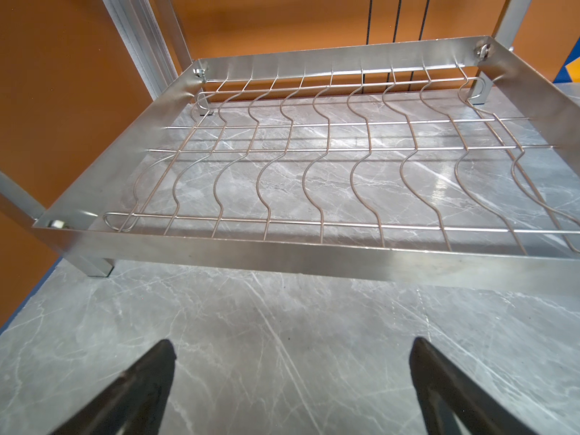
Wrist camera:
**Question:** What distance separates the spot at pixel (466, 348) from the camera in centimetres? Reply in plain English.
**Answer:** It's about 14.7 cm away.

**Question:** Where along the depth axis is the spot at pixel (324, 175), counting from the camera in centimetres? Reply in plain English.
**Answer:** The spot at pixel (324, 175) sits about 25.4 cm away.

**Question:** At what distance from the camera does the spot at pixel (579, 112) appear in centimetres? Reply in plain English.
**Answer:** Looks like 16.9 cm.

